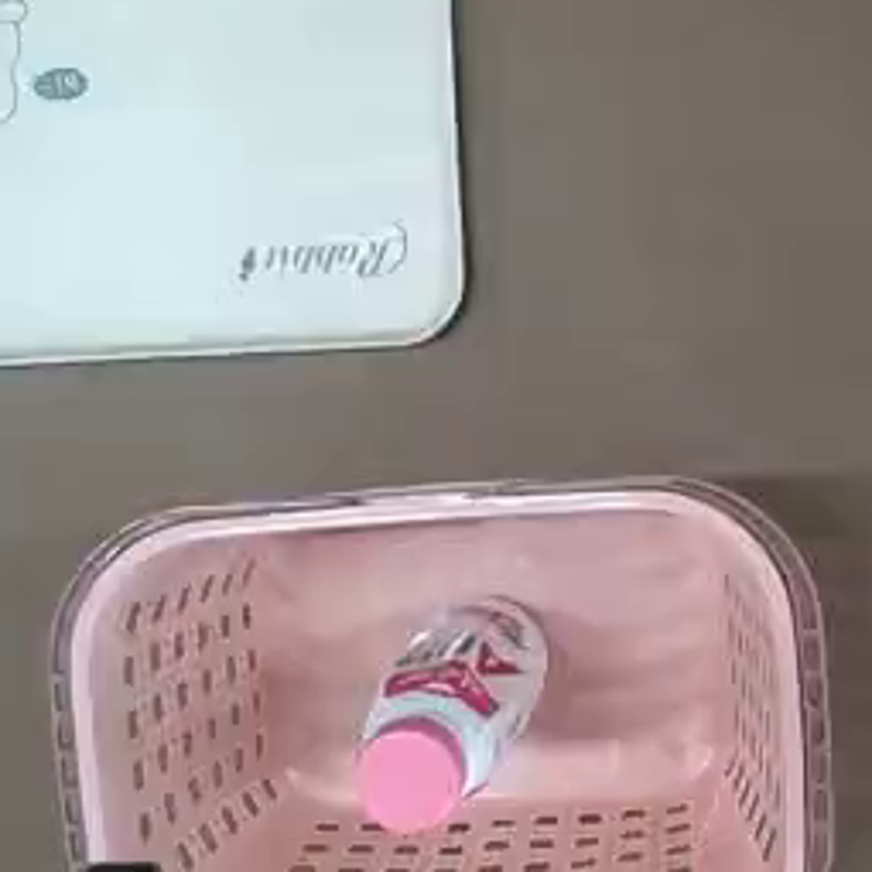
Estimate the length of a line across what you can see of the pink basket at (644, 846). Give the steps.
True span: about 29.6 cm
Edge pixels: (61, 761), (826, 722)
Apparent span = sqrt((826 - 61)^2 + (761 - 722)^2) = 766 px
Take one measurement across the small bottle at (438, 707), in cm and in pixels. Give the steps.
True span: about 5.7 cm
Edge pixels: (387, 674), (501, 749)
Apparent span = sqrt((501 - 387)^2 + (749 - 674)^2) = 136 px
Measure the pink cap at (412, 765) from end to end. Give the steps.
True span: about 3.9 cm
Edge pixels: (412, 723), (412, 832)
Apparent span = 832 - 723 = 109 px
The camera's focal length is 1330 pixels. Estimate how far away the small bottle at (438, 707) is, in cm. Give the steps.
Distance from the camera = focal length * true span / apparent span = 1330 * 5.7 / 136 = 55.7 cm
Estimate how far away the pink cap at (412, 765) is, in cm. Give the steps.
Distance from the camera = focal length * true span / apparent span = 1330 * 3.9 / 109 = 47.6 cm
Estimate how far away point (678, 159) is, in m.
0.66
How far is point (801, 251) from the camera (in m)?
0.67
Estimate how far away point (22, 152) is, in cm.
67.0
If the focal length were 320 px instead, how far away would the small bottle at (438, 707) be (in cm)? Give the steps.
Distance from the camera = focal length * true span / apparent span = 320 * 5.7 / 136 = 13.4 cm
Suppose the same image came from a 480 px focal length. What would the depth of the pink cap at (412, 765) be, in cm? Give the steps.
Distance from the camera = focal length * true span / apparent span = 480 * 3.9 / 109 = 17.2 cm
